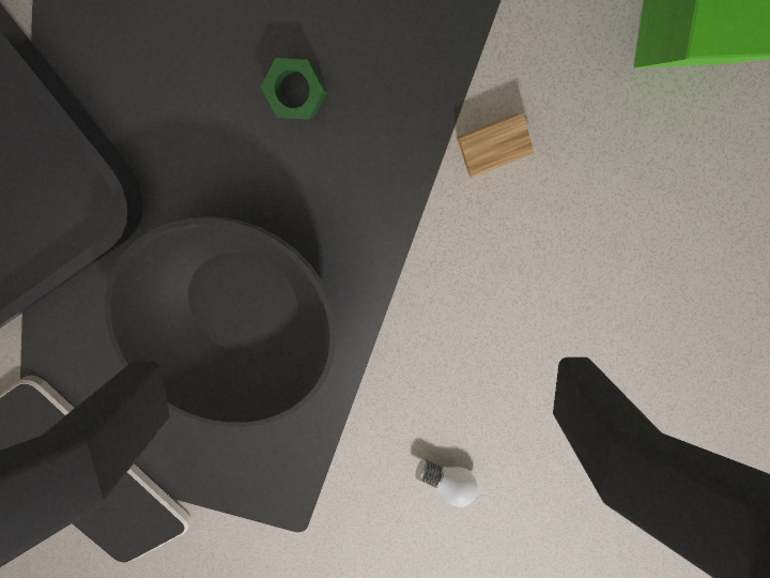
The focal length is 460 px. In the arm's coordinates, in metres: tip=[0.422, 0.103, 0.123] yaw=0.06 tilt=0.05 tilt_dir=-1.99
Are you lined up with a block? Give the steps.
Block: pixel (495, 145)
Spot straight below the gripper: (382, 238)
Error right in the picture ≈ 0.056 m
Error up in the picture ≈ 0.050 m
Picture right, in the arm's axes = (cos(yaw), sin(yaw)) = (cos(0.06), sin(0.06)) = (0.998, 0.060)
Picture up, in the arm's axes = (-sin(yaw), cos(yaw)) = (-0.060, 0.998)
Move = error right × picture right + error up × picture up = 0.056 × (0.998, 0.060) + 0.050 × (-0.060, 0.998) = (0.053, 0.053) m
New position = tip + move = (0.422, 0.103) + (0.053, 0.053) = (0.475, 0.156) m
Length of the move = √(0.053² + 0.053²) = 0.075 m
Lined up (within 0.02 m)? 0.075 ≥ 0.02, so no
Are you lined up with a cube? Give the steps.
Cube: pixel (703, 32)
Spot straight below the gripper: (382, 238)
Error right in the picture ≈ 0.126 m
Error up in the picture ≈ 0.092 m
Picture right, in the arm's axes = (cos(yaw), sin(yaw)) = (cos(0.06), sin(0.06)) = (0.998, 0.060)
Picture up, in the arm's axes = (-sin(yaw), cos(yaw)) = (-0.060, 0.998)
Move = error right × picture right + error up × picture up = 0.126 × (0.998, 0.060) + 0.092 × (-0.060, 0.998) = (0.120, 0.099) m
New position = tip + move = (0.422, 0.103) + (0.120, 0.099) = (0.542, 0.202) m
Length of the move = √(0.120² + 0.099²) = 0.156 m
Lined up (within 0.02 m)? 0.156 ≥ 0.02, so no
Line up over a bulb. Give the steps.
Bulb: pixel (449, 482)
Spot straight below the gripper: (382, 238)
Error right in the picture ≈ 0.041 m
Error up in the picture ≈ -0.156 m
Picture right, in the arm's axes = (cos(yaw), sin(yaw)) = (cos(0.06), sin(0.06)) = (0.998, 0.060)
Picture up, in the arm's axes = (-sin(yaw), cos(yaw)) = (-0.060, 0.998)
Move = error right × picture right + error up × picture up = 0.041 × (0.998, 0.060) + (-0.156) × (-0.060, 0.998) = (0.050, -0.153) m
New position = tip + move = (0.422, 0.103) + (0.050, -0.153) = (0.472, -0.050) m
Length of the move = √(0.050² + (-0.153)²) = 0.161 m
Already lined up (within 0.02 m)? 0.161 ≥ 0.02, so no
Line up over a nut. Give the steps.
Nut: pixel (276, 86)
Spot straight below the gripper: (382, 238)
Error right in the picture ≈ -0.048 m
Error up in the picture ≈ 0.078 m
Picture right, in the arm's axes = (cos(yaw), sin(yaw)) = (cos(0.06), sin(0.06)) = (0.998, 0.060)
Picture up, in the arm's axes = (-sin(yaw), cos(yaw)) = (-0.060, 0.998)
Move = error right × picture right + error up × picture up = -0.048 × (0.998, 0.060) + 0.078 × (-0.060, 0.998) = (-0.053, 0.075) m
New position = tip + move = (0.422, 0.103) + (-0.053, 0.075) = (0.369, 0.178) m
Length of the move = √((-0.053)² + 0.075²) = 0.092 m
Already lined up (within 0.02 m)? 0.092 ≥ 0.02, so no
